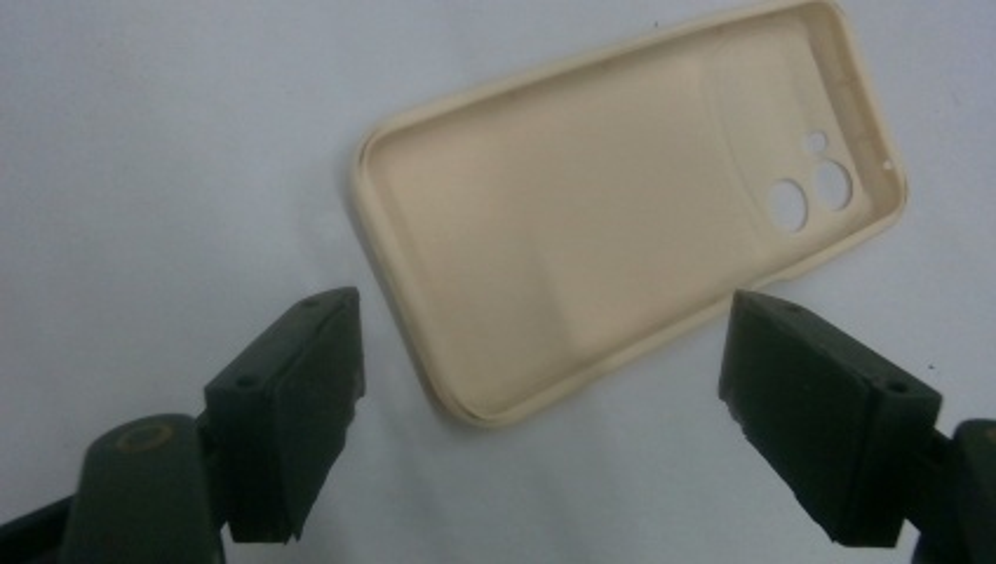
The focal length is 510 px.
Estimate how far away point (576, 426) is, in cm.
14.3
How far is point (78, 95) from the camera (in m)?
0.12
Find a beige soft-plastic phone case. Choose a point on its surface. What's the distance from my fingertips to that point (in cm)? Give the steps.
Where the fingertips would meet: at (537, 311), depth ≈ 11.2 cm
Beige soft-plastic phone case: at (564, 191), depth ≈ 14.7 cm
Forward = object depth − fingertip depth = 14.7 − 11.2 = 3.5 cm
Right of the fingertips ≈ 1.1 cm
Down from the fingertips ≈ -3.2 cm
Distance = √(forward² + right² + down²) = √(3.5² + 1.1² + (-3.2)²) = 4.9 cm
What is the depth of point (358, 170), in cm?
13.1
